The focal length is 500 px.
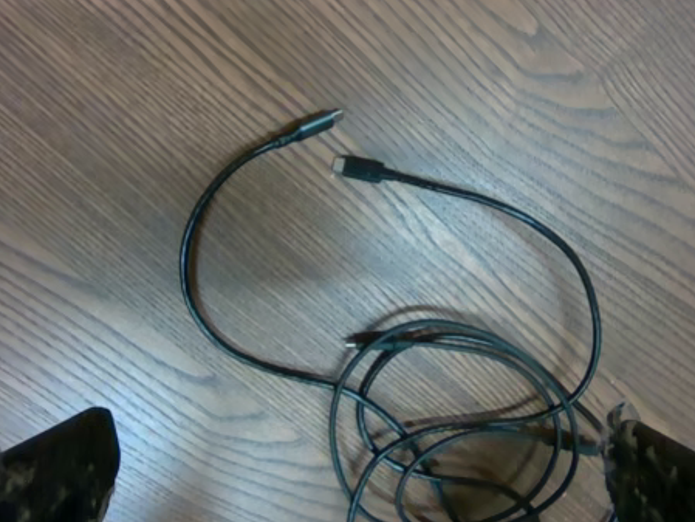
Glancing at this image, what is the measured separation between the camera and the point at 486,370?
32.4 centimetres

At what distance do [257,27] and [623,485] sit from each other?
0.272 metres

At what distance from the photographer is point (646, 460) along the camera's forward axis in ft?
0.265

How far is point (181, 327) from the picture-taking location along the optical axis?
1.002 feet

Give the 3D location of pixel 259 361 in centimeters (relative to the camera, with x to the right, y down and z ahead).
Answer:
(-5.4, 6.2, 31.2)

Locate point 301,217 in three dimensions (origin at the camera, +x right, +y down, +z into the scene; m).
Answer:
(-0.027, -0.026, 0.298)

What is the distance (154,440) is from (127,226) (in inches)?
5.26

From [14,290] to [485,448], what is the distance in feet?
1.006

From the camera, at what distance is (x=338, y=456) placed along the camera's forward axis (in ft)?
1.076

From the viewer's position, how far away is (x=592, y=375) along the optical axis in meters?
0.326

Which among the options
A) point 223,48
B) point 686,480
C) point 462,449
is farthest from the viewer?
point 462,449

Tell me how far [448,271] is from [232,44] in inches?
7.09

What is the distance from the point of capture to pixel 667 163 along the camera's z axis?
0.306 meters

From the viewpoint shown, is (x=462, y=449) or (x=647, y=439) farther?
(x=462, y=449)

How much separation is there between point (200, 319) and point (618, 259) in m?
0.265

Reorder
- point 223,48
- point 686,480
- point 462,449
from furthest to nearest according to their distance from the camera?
point 462,449 > point 223,48 > point 686,480

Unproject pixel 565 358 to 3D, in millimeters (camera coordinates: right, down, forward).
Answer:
(145, 65, 326)

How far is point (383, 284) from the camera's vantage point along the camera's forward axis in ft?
1.012

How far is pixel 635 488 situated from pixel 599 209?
26.0 centimetres

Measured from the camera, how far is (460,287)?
312 millimetres

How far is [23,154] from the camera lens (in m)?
0.282

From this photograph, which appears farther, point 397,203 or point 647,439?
point 397,203

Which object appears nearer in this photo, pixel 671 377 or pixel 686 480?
pixel 686 480
